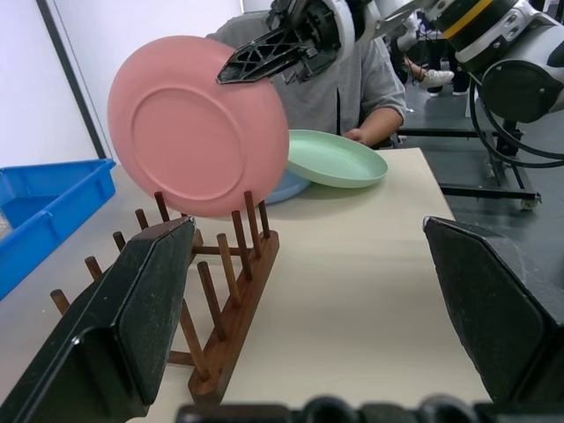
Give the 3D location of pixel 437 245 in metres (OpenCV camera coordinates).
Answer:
(0.042, 0.008, 0.092)

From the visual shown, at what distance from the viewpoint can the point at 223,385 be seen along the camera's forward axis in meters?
0.253

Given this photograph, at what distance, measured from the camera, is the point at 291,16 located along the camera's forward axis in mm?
274

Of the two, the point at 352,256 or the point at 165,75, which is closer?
the point at 165,75

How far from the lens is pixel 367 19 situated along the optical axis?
11.41 inches

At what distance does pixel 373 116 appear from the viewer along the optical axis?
3.148ft

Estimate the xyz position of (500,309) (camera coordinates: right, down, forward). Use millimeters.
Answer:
(44, 19, 69)

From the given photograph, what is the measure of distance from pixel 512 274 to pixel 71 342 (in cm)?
8.0

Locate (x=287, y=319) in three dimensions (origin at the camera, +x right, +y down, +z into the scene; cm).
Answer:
(0.6, 9.5, 31.1)

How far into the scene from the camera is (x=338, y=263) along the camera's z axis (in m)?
0.370

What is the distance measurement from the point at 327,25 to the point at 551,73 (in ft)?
0.600

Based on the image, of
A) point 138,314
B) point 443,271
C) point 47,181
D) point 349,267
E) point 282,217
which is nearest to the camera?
point 138,314

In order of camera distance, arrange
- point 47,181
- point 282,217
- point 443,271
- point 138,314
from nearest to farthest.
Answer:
point 138,314 < point 443,271 < point 282,217 < point 47,181

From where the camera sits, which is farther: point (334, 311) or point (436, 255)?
point (334, 311)

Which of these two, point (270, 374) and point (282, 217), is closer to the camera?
point (270, 374)

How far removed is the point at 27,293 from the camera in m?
0.391

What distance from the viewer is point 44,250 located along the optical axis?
445 millimetres

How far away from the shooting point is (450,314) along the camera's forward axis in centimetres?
9.0

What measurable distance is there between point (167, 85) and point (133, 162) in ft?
0.315

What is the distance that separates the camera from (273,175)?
1.087 ft

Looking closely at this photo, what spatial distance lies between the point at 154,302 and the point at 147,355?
0.40 inches

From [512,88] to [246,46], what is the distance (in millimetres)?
231

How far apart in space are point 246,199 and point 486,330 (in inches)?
10.91
